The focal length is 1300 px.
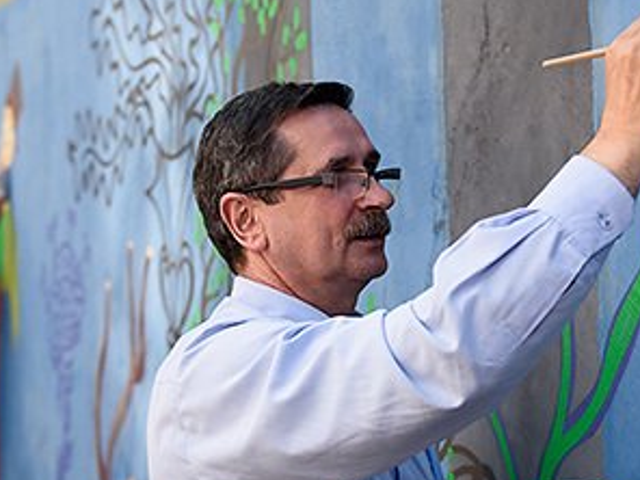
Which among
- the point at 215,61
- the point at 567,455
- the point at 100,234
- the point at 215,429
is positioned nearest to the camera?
the point at 215,429

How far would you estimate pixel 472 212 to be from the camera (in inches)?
93.5

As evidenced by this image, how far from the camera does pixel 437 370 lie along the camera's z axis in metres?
1.54

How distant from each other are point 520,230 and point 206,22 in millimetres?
2196

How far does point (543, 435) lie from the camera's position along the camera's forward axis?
218 centimetres

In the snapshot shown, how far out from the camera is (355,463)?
5.41 feet

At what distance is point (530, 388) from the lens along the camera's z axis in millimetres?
2215

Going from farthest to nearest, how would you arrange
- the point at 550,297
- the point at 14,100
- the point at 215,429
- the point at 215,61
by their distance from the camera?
1. the point at 14,100
2. the point at 215,61
3. the point at 215,429
4. the point at 550,297

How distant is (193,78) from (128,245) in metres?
0.79

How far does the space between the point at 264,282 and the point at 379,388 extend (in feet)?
1.43

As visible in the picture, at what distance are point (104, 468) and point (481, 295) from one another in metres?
3.11

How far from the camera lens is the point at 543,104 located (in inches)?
84.5

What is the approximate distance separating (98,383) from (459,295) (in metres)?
3.19

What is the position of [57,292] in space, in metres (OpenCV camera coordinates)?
(-1.05, 0.21, 5.21)

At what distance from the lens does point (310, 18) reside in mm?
2985

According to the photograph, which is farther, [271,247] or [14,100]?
[14,100]

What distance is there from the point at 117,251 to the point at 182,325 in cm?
77

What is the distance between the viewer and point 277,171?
1926 millimetres

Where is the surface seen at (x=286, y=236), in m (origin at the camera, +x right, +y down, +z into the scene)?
(-0.05, 0.00, 1.93)

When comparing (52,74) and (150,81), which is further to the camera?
(52,74)

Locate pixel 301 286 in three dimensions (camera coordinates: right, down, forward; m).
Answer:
(-0.03, 0.07, 1.94)

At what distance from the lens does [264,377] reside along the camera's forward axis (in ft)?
5.59
